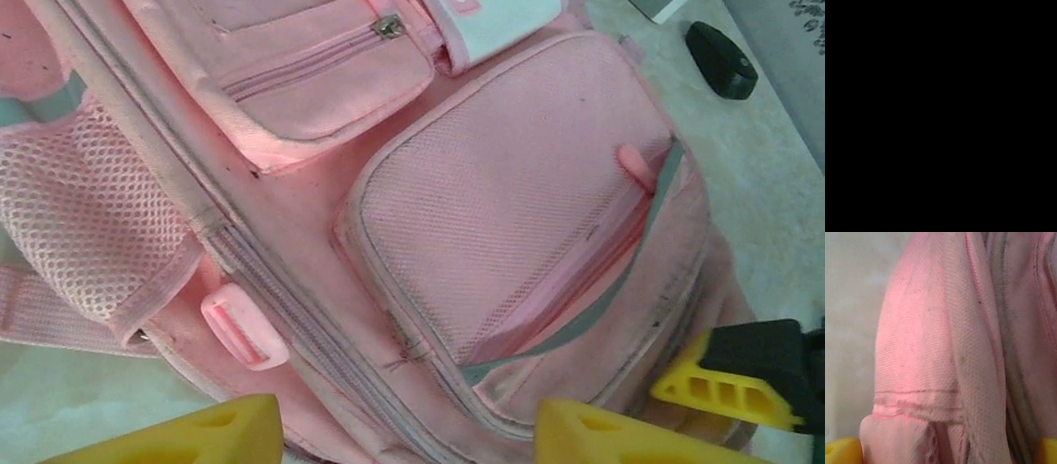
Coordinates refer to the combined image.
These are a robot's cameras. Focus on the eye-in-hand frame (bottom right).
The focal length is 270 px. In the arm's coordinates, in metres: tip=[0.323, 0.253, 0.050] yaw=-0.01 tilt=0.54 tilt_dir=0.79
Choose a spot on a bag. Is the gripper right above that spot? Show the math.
Bag: at (935, 352)
Spot straight below the gripper: (951, 451)
Error right in the image ≈ -0.007 m
Error up in the image ≈ 0.035 m
Image right, in the arm's axes = (cos(yaw), sin(yaw)) = (cos(-0.01), sin(-0.01)) = (1.000, -0.010)
Image up, in the arm's axes = (-sin(yaw), cos(yaw)) = (0.010, 1.000)
Move = error right · image right + error up · image up = -0.007 · (1.000, -0.010) + 0.035 · (0.010, 1.000) = (-0.007, 0.035) m
Goal = tip + move = (0.323, 0.253) + (-0.007, 0.035) = (0.316, 0.288) m
Distance to move = √((-0.007)² + 0.035²) = 0.036 m
Lined up (within 0.02 m)? 0.036 ≥ 0.02, so no
